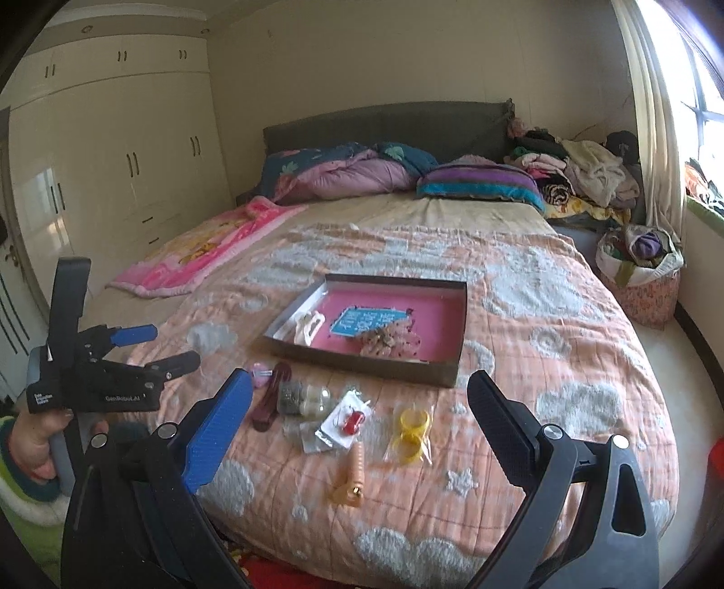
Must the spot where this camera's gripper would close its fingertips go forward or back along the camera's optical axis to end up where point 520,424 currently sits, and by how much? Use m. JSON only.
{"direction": "back", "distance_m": 0.055}

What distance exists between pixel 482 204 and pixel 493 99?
135.9 cm

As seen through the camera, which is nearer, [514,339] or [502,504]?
[502,504]

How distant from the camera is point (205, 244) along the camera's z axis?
102.7 centimetres

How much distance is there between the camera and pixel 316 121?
2047 mm

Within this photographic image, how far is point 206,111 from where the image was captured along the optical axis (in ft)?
7.14

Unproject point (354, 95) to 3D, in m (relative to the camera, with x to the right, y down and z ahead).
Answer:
(-0.049, -1.736, 1.946)

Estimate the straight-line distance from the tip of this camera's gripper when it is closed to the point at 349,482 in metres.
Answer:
0.19

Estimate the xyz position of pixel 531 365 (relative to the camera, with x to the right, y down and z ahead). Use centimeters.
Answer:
(24.8, 9.9, 33.7)

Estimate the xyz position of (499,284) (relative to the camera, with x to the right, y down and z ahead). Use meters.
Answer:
(0.295, -0.026, 0.537)

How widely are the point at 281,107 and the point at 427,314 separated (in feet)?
8.63

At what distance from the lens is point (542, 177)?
4.139ft

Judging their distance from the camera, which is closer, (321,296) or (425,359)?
(425,359)

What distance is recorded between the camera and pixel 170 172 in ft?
6.50

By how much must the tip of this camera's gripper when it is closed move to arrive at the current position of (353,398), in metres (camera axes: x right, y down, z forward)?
(-0.010, 0.089, 0.199)

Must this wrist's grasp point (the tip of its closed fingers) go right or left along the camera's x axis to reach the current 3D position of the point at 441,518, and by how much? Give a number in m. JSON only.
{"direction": "right", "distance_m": 0.080}

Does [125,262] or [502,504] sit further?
[125,262]

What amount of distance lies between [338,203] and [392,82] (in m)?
1.42

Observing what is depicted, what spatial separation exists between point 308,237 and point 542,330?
74.2 cm

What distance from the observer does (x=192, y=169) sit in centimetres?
221.8

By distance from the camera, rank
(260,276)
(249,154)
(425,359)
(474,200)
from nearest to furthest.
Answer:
(425,359) → (260,276) → (474,200) → (249,154)

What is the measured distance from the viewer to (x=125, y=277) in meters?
0.92

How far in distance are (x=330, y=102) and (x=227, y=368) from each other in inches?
96.51

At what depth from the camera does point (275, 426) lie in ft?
1.06

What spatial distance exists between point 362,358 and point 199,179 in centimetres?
288.6

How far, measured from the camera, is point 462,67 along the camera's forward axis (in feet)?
5.08

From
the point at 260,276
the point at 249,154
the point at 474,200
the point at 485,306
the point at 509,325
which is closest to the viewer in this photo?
the point at 509,325
